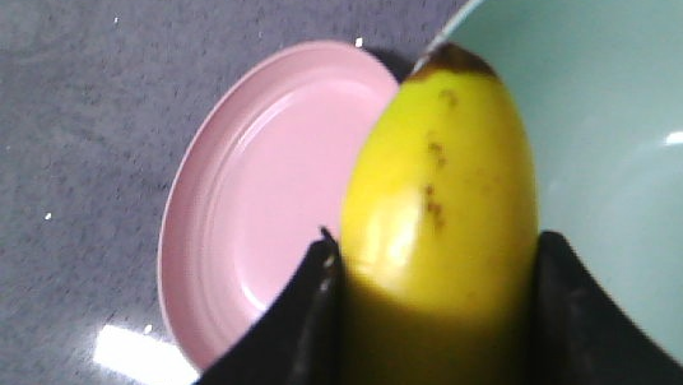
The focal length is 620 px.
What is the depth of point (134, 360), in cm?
41.8
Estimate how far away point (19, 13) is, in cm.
77.3
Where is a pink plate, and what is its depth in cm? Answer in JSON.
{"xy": [268, 165], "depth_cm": 41.3}
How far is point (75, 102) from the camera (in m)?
0.60
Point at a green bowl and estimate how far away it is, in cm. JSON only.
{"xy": [650, 40], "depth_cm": 25.1}
